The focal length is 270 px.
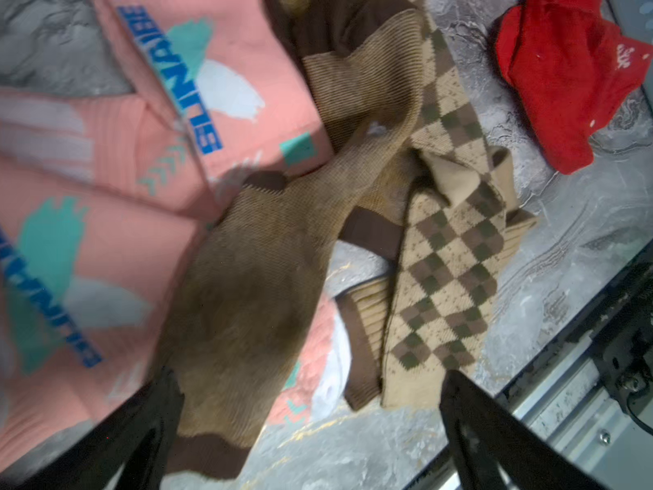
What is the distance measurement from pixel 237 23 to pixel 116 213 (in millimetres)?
123

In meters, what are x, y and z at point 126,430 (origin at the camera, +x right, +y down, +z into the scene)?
(-0.052, 0.045, 0.070)

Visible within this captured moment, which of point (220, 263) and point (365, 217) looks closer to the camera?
point (220, 263)

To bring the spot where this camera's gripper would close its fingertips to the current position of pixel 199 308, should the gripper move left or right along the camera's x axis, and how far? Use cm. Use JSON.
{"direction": "left", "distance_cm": 5.9}

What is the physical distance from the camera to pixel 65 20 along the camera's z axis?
14.6 cm

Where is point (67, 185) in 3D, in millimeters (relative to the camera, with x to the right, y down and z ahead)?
(-115, -25, 114)

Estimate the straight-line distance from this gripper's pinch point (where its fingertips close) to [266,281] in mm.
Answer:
60

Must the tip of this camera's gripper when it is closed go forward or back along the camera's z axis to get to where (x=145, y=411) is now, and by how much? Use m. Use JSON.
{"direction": "back", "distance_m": 0.020}

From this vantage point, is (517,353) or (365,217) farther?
(517,353)

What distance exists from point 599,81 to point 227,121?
30.2 centimetres

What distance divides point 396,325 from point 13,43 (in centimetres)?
27.9

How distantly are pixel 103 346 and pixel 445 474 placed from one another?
248mm

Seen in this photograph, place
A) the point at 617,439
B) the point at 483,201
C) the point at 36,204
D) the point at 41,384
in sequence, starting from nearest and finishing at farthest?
the point at 36,204, the point at 41,384, the point at 483,201, the point at 617,439

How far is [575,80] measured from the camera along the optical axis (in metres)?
0.230

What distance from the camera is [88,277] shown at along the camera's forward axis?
0.122m

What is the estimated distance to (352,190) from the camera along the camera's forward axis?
0.140 m

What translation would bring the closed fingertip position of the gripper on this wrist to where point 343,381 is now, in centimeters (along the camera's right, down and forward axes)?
(1.5, 2.9, 7.0)

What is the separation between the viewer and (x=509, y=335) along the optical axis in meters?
0.240

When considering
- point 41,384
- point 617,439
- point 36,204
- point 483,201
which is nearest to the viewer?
point 36,204

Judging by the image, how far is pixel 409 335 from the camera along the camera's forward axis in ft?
0.649

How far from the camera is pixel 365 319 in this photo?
0.630 ft

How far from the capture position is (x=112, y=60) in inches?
6.02

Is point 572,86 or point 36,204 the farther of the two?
point 572,86

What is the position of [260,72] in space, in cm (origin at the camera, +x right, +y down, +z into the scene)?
(-3.9, -9.4, 15.3)

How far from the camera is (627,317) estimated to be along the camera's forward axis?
10.68 inches

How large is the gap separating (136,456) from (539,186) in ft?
1.037

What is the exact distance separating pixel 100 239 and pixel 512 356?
299 mm
